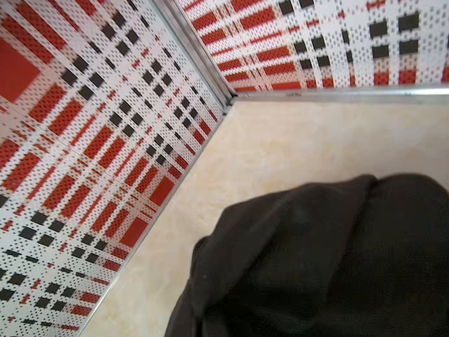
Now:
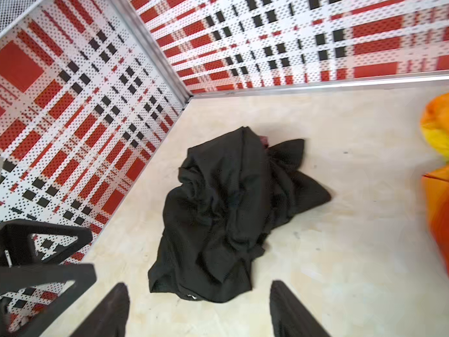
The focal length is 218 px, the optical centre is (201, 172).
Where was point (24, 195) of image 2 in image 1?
[21, 234]
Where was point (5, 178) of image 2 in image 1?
out of view
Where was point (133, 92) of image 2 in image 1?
[160, 94]
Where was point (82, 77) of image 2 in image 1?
[93, 77]
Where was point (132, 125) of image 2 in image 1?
[158, 137]
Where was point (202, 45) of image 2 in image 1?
[259, 25]
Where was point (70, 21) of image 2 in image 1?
out of view
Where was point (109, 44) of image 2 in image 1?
[129, 30]
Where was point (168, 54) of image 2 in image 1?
[207, 41]
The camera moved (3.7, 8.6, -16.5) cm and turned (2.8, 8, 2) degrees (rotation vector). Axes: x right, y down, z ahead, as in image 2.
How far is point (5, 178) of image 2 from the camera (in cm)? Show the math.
Same point in image 1: out of view, so can't triangulate
Depth ≈ 47.7 cm
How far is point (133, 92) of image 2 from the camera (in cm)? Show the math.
Same point in image 1: (160, 94)
Lens distortion: small, but non-square pixels can throw off triangulation
Depth ≈ 65.4 cm
